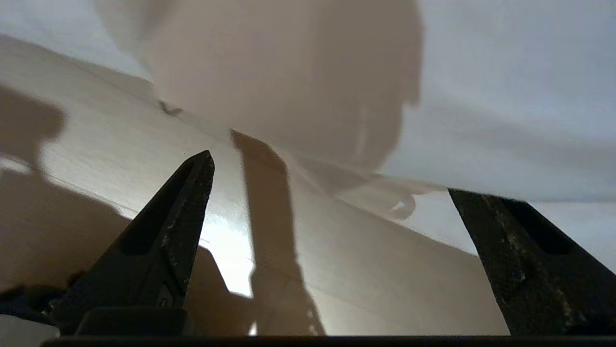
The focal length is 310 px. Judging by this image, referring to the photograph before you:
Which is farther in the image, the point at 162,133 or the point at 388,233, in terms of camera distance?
the point at 388,233

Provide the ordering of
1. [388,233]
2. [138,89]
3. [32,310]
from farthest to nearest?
[388,233]
[138,89]
[32,310]

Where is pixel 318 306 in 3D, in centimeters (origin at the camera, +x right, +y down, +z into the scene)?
(2.1, 30.3, 71.4)

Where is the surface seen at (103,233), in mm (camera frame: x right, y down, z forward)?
(-409, 117, 613)

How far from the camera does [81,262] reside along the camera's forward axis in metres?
0.608

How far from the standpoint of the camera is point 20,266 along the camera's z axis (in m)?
0.589

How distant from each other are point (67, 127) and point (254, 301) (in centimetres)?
51.0

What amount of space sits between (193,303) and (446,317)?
0.614 meters

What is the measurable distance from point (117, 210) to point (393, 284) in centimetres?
63.1

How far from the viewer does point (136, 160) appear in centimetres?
60.9

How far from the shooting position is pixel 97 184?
60.5 cm

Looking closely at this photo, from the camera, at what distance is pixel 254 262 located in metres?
0.675

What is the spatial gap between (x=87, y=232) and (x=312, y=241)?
1.481 ft

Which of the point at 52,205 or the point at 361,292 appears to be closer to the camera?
the point at 52,205

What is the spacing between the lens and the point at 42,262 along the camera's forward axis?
1.952ft

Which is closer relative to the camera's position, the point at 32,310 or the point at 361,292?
the point at 32,310

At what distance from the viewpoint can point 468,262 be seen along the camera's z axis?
78.5 cm

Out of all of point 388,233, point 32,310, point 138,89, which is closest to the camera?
point 32,310

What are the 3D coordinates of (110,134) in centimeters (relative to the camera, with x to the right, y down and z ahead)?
(-38.4, -7.8, 59.6)

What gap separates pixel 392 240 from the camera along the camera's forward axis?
73.6 cm

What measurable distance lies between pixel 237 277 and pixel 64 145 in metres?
0.428

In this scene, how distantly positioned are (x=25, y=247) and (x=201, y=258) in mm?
324

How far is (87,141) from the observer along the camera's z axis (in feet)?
1.951
